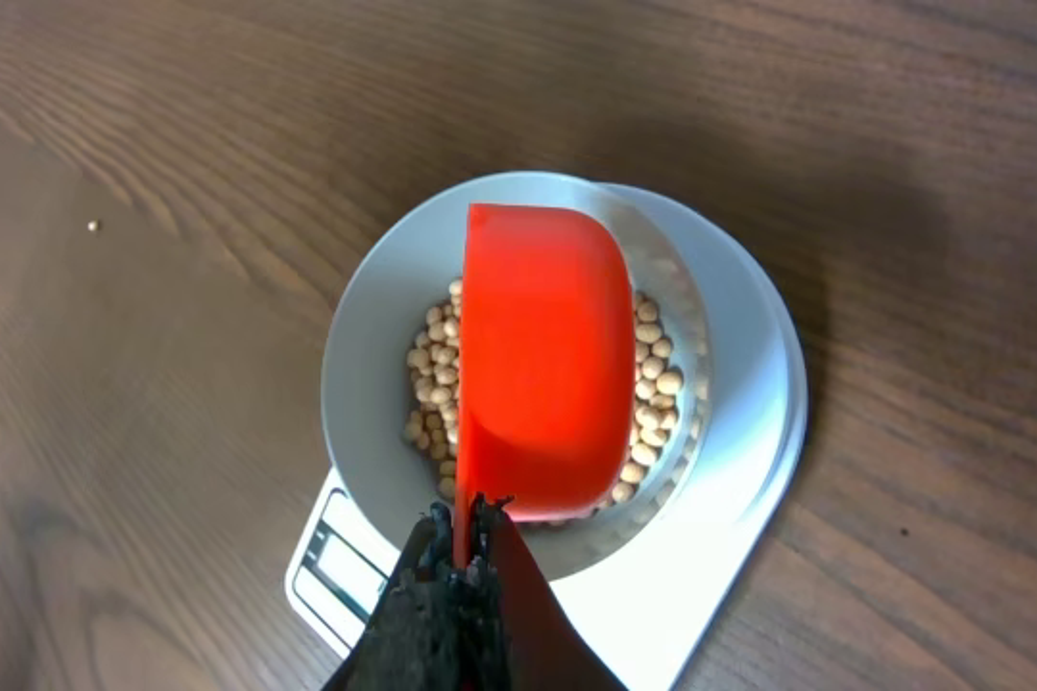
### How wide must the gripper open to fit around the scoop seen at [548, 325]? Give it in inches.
1.3 inches.

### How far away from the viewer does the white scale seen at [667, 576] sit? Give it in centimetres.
19.8 centimetres.

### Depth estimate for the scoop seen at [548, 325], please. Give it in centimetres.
11.5 centimetres.

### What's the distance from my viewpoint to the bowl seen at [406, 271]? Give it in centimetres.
21.4 centimetres.

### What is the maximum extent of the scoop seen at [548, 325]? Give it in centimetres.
6.2 centimetres.

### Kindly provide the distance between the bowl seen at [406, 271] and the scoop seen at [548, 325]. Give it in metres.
0.106 metres.

